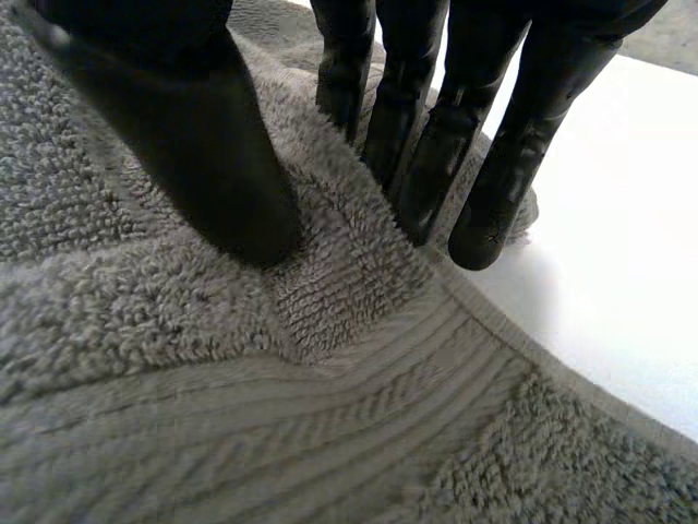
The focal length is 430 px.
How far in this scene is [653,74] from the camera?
43.8 cm

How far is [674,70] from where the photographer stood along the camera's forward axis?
1.534 feet

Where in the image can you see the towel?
(328, 263)

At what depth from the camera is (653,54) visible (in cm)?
47.5

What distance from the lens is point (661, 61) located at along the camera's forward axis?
47.3cm

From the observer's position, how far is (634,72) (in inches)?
17.25

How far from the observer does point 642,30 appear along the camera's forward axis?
1.548 feet
